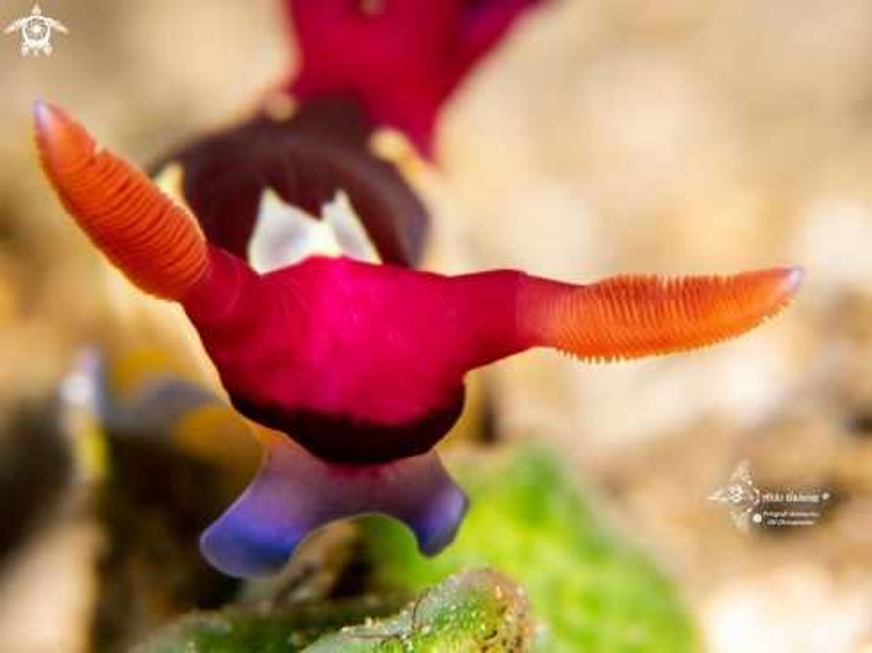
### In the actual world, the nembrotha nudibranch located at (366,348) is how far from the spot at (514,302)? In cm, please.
0.3

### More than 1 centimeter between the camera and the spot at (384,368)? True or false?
True

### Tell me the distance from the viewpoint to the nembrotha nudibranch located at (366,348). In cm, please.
2.3

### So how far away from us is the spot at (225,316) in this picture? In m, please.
0.023

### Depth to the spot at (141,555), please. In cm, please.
3.4

